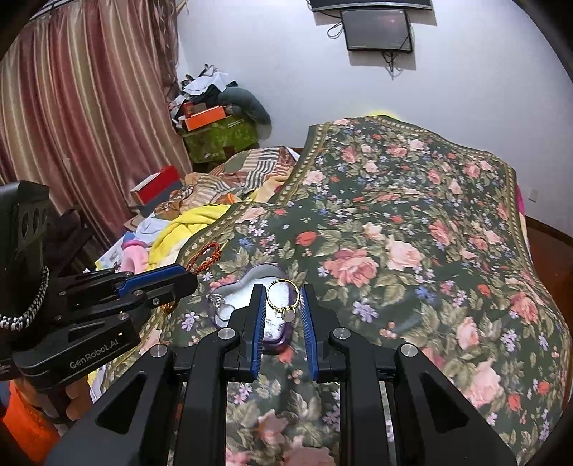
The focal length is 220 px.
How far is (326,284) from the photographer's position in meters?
0.24

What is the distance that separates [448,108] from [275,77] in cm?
117.8

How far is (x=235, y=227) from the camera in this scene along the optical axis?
1.177 ft

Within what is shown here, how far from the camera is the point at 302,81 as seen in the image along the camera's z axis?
1232 mm

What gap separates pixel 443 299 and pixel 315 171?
1.450 feet

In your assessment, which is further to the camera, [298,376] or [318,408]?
[298,376]

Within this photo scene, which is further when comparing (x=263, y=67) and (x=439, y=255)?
(x=263, y=67)

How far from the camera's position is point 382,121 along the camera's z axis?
620 mm

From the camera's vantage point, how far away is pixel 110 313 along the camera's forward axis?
0.293 ft

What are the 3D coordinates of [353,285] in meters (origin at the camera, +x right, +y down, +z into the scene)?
(0.080, 0.053, 0.228)

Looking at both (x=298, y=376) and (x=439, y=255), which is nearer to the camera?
(x=298, y=376)

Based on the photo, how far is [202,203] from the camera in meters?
0.79

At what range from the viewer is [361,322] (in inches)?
8.10

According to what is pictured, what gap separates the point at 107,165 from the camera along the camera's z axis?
119.4 centimetres

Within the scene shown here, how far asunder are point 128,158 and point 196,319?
5.481ft

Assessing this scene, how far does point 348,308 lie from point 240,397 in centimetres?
14.6

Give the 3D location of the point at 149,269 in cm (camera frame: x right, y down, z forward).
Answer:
(-32.2, 7.9, 47.8)

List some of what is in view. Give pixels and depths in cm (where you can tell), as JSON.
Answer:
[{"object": "floral bedspread", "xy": [411, 229], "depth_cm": 29.9}, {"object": "gold ring", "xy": [283, 298]}, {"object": "open heart-shaped tin", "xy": [246, 287]}]
